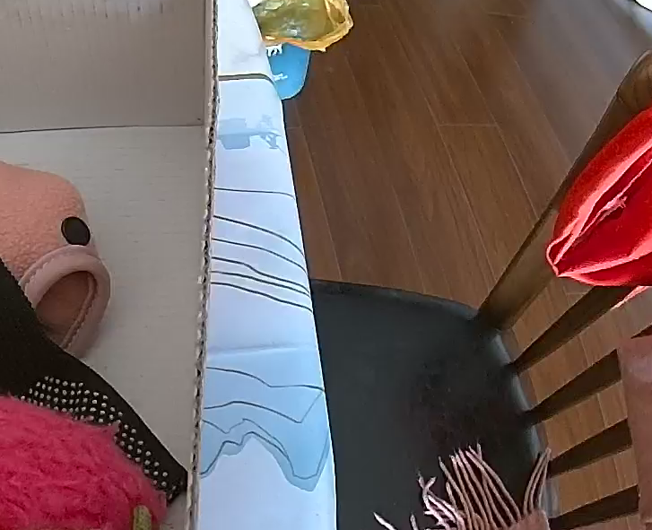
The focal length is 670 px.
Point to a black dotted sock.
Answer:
(8, 336)

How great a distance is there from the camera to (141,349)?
25.4 cm

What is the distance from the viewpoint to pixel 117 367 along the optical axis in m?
0.248

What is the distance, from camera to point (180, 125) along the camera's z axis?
0.318 m

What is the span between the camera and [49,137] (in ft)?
1.001
